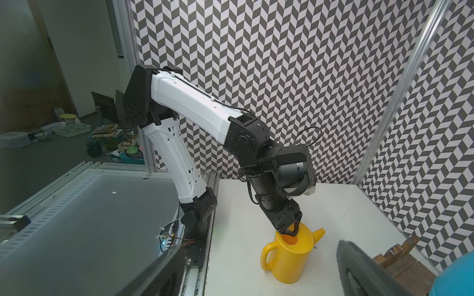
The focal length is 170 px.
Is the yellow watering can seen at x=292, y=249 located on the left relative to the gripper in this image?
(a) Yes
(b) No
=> b
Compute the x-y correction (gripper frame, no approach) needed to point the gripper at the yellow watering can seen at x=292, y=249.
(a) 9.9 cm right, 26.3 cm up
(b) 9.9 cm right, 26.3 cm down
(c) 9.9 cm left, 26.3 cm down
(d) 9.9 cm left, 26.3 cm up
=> b
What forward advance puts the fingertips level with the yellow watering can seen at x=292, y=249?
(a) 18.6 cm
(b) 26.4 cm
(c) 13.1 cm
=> a
